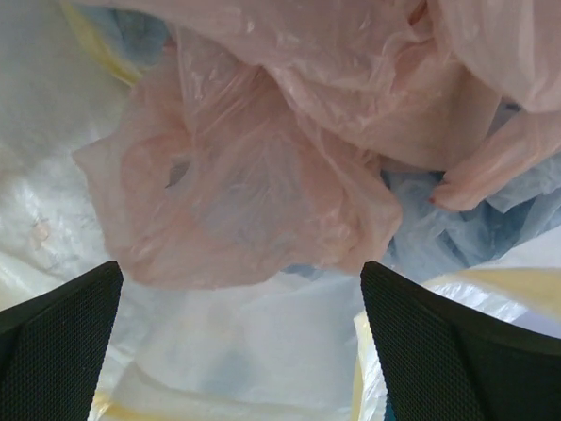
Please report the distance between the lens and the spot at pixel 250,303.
From the lens, the spot at pixel 250,303 is about 299 millimeters away.
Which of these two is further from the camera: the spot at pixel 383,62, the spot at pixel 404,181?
Depth comparison of the spot at pixel 383,62 and the spot at pixel 404,181: the farther is the spot at pixel 404,181.
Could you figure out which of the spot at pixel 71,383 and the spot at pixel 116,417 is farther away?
Out of the spot at pixel 71,383 and the spot at pixel 116,417, the one further from the camera is the spot at pixel 116,417.
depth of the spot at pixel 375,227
The range from the camera to the spot at pixel 375,227 is 170 millimeters.
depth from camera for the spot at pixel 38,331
From where the picture was taken, the spot at pixel 38,331 is about 87 millimeters away.
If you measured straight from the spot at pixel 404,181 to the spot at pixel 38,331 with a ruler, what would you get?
In the real scene, the spot at pixel 404,181 and the spot at pixel 38,331 are separated by 161 millimeters, point to point.
